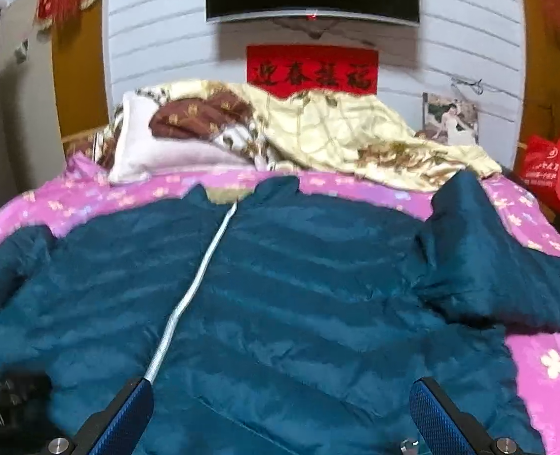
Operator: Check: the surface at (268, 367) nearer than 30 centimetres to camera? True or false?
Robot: True
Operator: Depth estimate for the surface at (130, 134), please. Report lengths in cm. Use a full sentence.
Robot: In camera coordinates, the surface at (130, 134) has a depth of 80.3 centimetres.
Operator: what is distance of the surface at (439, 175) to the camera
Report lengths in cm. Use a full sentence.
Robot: The camera is separated from the surface at (439, 175) by 72.3 centimetres.
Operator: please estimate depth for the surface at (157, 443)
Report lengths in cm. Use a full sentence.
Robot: The surface at (157, 443) appears at a camera distance of 13.2 centimetres.
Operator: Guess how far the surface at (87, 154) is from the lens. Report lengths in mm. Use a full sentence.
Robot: The surface at (87, 154) has a depth from the camera of 900 millimetres.
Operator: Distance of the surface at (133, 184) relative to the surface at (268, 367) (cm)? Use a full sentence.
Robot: distance from the surface at (268, 367) to the surface at (133, 184) is roughly 67.7 centimetres
